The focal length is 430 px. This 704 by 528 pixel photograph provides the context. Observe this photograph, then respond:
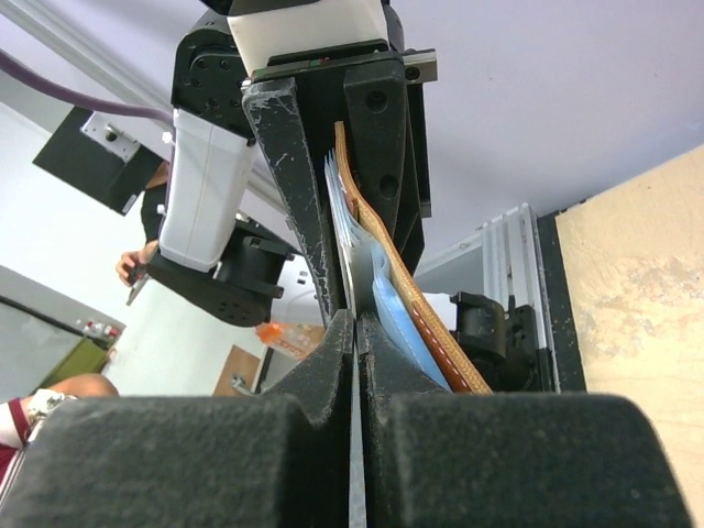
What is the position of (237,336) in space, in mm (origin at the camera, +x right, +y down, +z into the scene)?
(-821, 444, 2899)

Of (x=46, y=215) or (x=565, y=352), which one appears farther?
(x=46, y=215)

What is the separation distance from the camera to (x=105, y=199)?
1.07 m

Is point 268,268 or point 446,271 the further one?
point 446,271

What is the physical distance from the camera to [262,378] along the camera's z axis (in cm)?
298.4

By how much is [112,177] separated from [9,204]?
180.6 cm

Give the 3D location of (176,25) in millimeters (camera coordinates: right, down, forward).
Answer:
(-234, -312, 546)

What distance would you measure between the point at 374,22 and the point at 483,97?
0.47 m

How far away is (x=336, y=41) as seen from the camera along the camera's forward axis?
166 mm

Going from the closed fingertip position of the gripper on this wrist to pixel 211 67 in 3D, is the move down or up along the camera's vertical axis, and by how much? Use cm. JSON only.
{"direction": "up", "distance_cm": 13.2}

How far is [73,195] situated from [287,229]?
2.35 m

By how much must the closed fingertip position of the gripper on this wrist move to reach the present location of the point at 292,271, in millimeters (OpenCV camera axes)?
(-70, -14, 309)

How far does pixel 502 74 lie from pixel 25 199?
2.73 meters

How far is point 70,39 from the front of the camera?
1.869 ft

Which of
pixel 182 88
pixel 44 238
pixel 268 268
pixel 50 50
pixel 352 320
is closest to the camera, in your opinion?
pixel 352 320

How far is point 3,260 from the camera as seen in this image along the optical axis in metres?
2.24

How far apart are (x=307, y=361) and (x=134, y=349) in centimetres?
273.5

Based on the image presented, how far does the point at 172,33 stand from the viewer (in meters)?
0.56

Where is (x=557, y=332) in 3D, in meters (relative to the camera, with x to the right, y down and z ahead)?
(0.255, 0.081, 0.554)

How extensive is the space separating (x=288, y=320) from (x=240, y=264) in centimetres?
7.9

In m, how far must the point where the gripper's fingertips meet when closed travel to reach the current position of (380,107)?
0.08

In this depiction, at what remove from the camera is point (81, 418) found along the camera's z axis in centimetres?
3.4

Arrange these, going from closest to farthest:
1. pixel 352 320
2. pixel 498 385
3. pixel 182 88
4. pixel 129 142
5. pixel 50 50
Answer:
pixel 352 320 < pixel 182 88 < pixel 498 385 < pixel 50 50 < pixel 129 142

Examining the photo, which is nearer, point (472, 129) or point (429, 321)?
point (429, 321)

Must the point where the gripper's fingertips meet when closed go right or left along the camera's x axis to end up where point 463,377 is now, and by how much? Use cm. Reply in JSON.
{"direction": "right", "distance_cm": 2.7}

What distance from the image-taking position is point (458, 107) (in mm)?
592

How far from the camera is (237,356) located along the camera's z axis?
113.64 inches
